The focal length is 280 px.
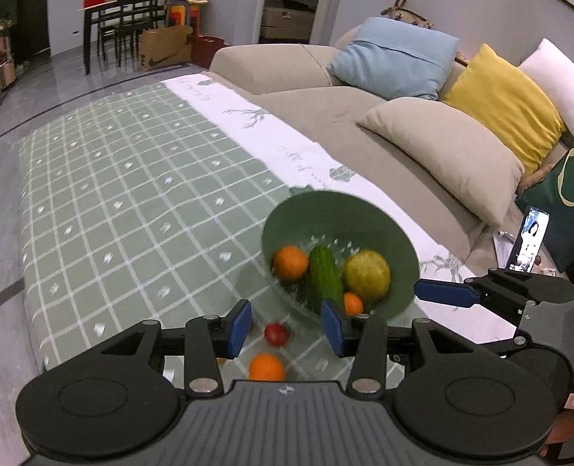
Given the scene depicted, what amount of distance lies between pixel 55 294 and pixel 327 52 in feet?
4.010

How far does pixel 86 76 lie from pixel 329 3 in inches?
99.46

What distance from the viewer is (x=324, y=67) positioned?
36.93 inches

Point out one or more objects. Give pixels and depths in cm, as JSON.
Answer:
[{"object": "orange", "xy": [266, 366], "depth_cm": 25.0}, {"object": "small red fruit", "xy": [275, 333], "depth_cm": 29.2}, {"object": "cucumber", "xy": [322, 279], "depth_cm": 30.5}, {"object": "green colander bowl", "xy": [380, 224], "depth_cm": 37.0}, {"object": "beige sofa", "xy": [371, 154], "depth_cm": 60.9}, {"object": "yellow-green round fruit", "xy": [366, 276], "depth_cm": 32.3}]

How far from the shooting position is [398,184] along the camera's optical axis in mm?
555

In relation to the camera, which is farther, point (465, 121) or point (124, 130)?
point (465, 121)

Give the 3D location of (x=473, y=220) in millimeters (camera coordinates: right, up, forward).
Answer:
(440, 31, 548)

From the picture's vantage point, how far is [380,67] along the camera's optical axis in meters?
0.855

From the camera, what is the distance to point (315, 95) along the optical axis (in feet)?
2.604

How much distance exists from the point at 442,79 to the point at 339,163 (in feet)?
2.174

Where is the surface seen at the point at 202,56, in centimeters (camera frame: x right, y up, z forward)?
(-71.0, 150.2, 192.7)

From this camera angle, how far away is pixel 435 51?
2.515 ft

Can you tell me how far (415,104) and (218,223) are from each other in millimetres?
642

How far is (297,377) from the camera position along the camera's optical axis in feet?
0.924

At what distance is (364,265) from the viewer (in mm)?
329

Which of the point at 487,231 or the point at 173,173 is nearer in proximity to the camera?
the point at 173,173

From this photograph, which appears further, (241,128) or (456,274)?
(241,128)

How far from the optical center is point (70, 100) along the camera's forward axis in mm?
1514
